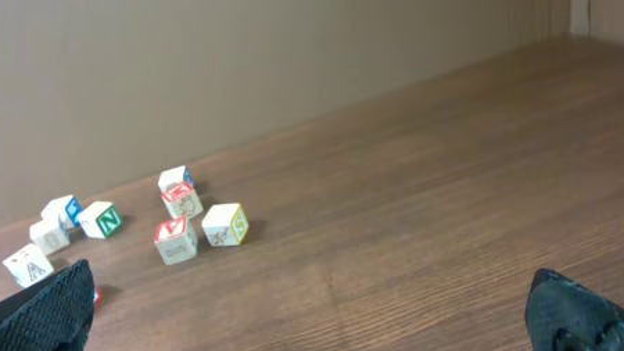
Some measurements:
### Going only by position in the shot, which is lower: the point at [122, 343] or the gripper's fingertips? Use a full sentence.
The point at [122, 343] is lower in the shot.

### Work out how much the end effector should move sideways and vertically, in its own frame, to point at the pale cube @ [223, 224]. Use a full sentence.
The sideways and vertical offset from the gripper's axis to the pale cube @ [223, 224] is 3.3 inches left and 7.4 inches down.

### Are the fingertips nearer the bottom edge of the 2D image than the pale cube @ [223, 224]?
Yes.

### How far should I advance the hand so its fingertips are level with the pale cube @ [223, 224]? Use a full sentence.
The remaining forward travel before the fingers are even with the pale cube @ [223, 224] is 10.8 inches.

